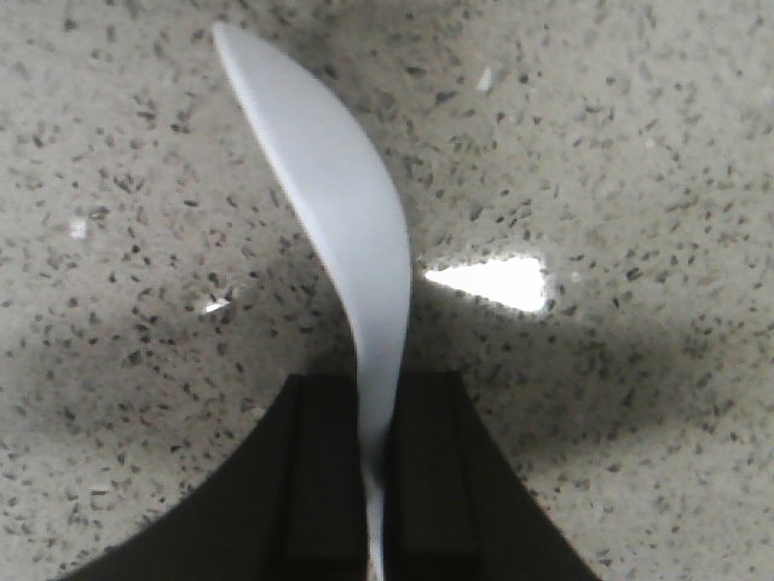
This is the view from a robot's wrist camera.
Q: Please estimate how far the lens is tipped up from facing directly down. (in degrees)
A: About 15°
